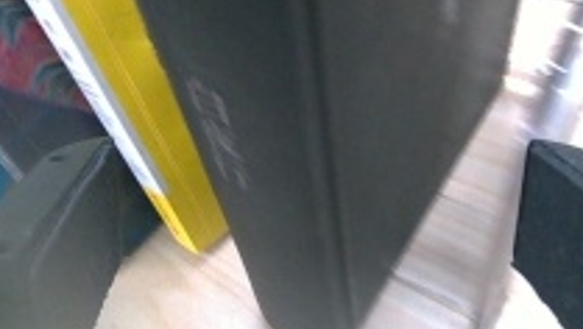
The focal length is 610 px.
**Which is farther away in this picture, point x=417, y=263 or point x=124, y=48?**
point x=417, y=263

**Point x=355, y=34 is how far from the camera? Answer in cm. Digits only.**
11.9

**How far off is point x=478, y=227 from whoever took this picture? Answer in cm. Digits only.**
24.0

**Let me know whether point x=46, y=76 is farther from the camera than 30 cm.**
No.

